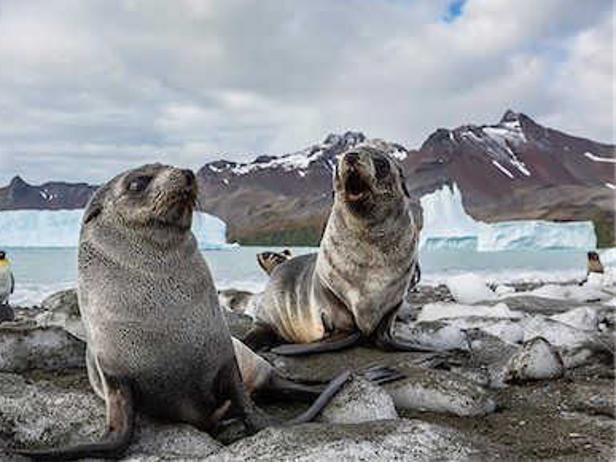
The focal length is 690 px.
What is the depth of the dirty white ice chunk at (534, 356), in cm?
383.4
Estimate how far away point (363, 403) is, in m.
2.771
